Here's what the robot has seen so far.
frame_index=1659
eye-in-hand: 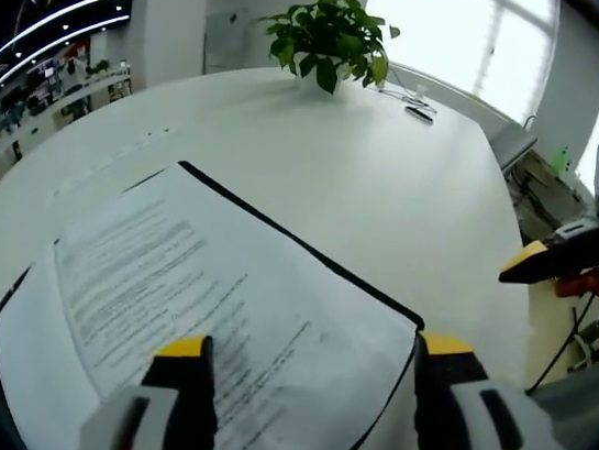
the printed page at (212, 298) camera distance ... 13.8 cm.
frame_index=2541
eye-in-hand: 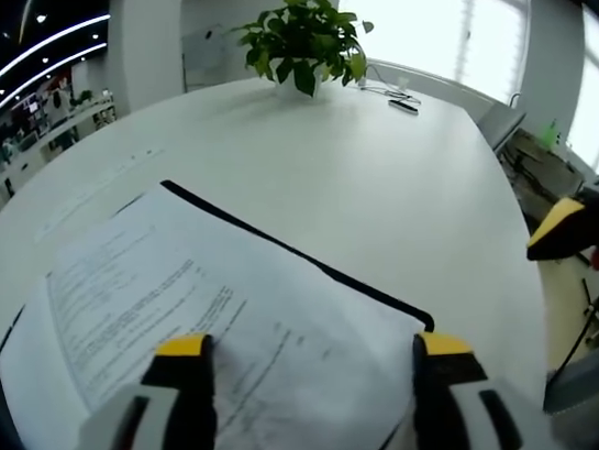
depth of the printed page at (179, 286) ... 14.2 cm.
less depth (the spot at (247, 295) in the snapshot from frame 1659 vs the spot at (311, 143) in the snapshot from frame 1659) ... The spot at (247, 295) in the snapshot from frame 1659.
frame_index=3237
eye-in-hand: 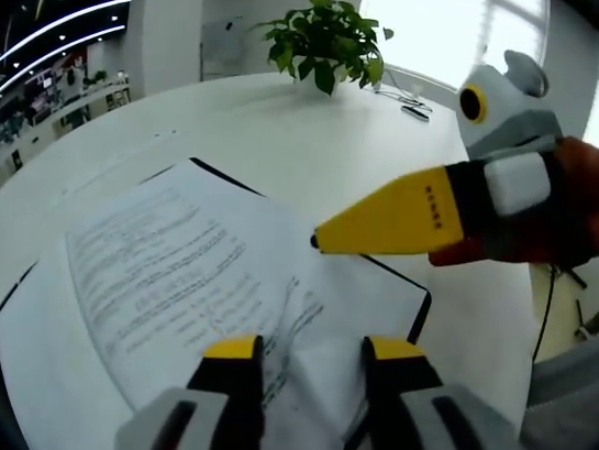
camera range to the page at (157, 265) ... 14.8 cm.
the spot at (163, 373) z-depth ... 9.4 cm.
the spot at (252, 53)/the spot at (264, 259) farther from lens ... The spot at (252, 53).
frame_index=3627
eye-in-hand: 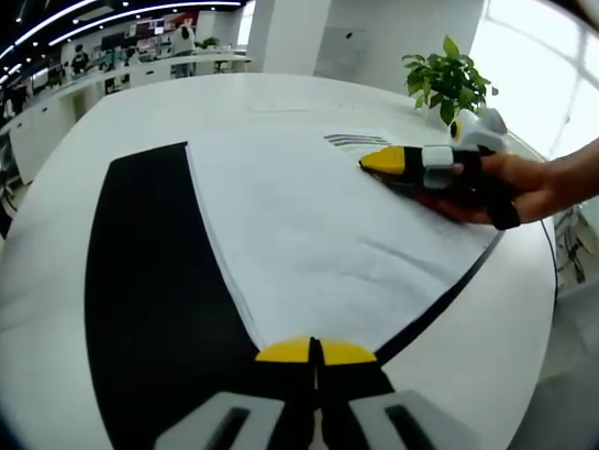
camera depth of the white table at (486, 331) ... 13.3 cm.
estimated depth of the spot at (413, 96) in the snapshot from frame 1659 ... 105.9 cm.
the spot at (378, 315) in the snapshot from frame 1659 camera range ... 13.9 cm.
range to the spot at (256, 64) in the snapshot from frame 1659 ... 232.0 cm.
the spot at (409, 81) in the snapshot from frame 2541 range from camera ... 162.9 cm.
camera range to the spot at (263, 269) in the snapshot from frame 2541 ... 15.4 cm.
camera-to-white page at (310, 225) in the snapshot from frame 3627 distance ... 18.6 cm.
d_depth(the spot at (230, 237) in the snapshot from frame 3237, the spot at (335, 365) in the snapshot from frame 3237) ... 6.8 cm.
